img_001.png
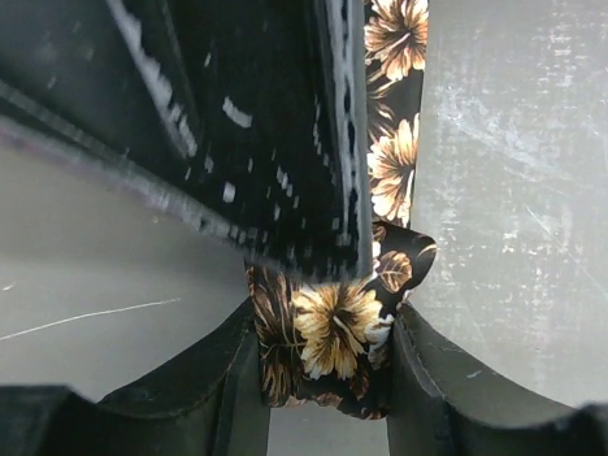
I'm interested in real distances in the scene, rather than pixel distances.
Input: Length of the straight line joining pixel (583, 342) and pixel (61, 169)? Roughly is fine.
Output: 166 mm
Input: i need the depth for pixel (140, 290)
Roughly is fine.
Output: 159 mm
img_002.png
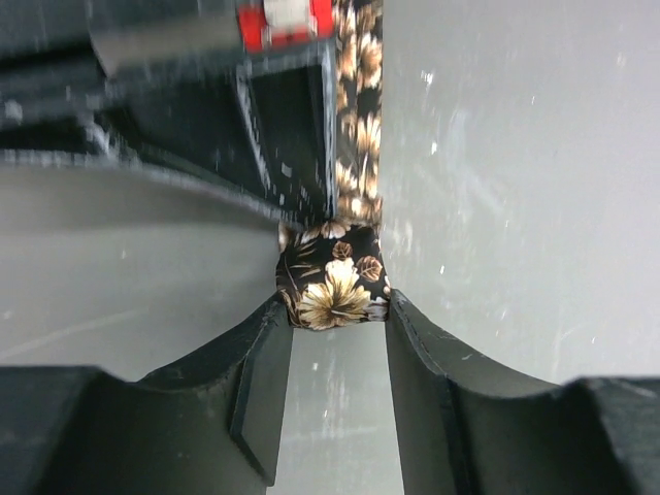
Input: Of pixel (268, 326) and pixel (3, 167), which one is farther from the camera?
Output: pixel (3, 167)
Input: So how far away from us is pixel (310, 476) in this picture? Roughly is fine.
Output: 190 mm
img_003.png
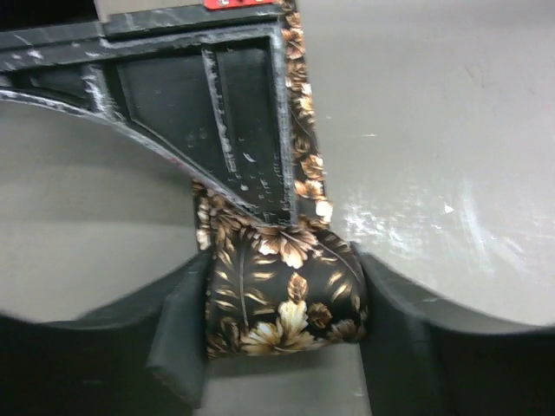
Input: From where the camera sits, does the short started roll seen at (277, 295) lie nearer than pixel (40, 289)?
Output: yes
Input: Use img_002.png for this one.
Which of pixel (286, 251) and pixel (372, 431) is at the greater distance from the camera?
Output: pixel (372, 431)
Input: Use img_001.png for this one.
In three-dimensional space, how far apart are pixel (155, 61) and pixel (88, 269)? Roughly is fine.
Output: 114 mm
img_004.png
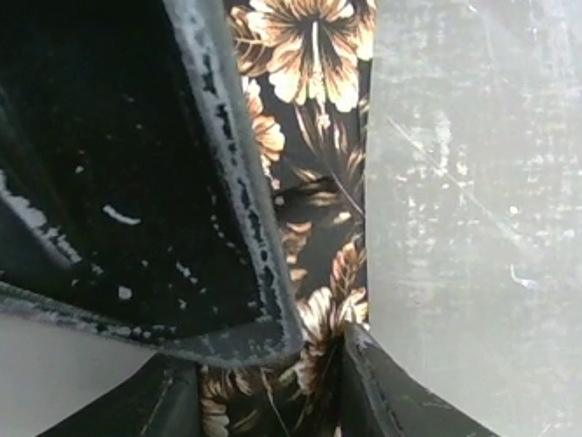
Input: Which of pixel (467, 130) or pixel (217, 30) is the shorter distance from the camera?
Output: pixel (217, 30)
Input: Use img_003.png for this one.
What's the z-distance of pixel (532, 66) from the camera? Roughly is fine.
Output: 195 mm
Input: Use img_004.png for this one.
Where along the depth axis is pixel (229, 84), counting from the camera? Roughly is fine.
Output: 70 mm
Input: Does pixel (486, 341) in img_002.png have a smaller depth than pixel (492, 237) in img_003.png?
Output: no
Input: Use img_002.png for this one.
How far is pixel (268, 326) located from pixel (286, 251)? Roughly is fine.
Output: 48 mm
